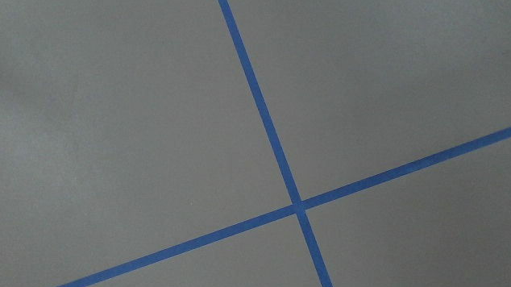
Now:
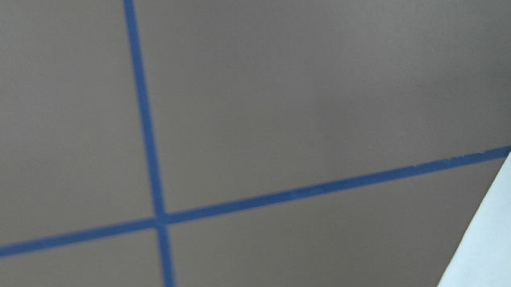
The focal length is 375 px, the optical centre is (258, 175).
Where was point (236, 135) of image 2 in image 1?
[349, 125]
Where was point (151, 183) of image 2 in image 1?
[285, 177]
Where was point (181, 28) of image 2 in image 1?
[285, 45]
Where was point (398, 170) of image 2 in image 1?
[500, 132]
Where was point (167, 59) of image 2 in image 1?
[278, 73]
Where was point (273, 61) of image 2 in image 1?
[369, 57]
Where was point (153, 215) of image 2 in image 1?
[292, 204]
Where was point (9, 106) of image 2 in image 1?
[160, 133]
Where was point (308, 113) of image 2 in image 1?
[408, 96]
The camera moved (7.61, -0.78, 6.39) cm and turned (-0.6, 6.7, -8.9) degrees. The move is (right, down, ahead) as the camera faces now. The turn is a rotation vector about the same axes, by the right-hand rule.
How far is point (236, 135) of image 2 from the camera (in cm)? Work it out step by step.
In image 1: (349, 125)
Lens distortion: small
Corrected for the turn = (349, 125) rotated by (0.6, -6.7, 8.9) degrees = (311, 133)
Parallax in x = 311 - 236 = 75 px
Pixels from centre = 311 - 258 = 53 px
Depth = (focal length × move right - pixels from centre × move ahead) / parallax = (375 × 7.61 - 53 × 6.39) / 75 = (2853.75 - 338.67) / 75 = 2515.08 / 75 = 33.5 cm
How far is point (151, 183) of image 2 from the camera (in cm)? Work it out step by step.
In image 1: (285, 177)
Lens distortion: small
Corrected for the turn = (285, 177) rotated by (0.6, -6.7, 8.9) degrees = (241, 174)
Parallax in x = 241 - 151 = 90 px
Pixels from centre = 241 - 258 = -17 px
Depth = (focal length × move right - pixels from centre × move ahead) / parallax = (375 × 7.61 - (-17) × 6.39) / 90 = (2853.75 - (-108.63)) / 90 = 2962.38 / 90 = 32.9 cm
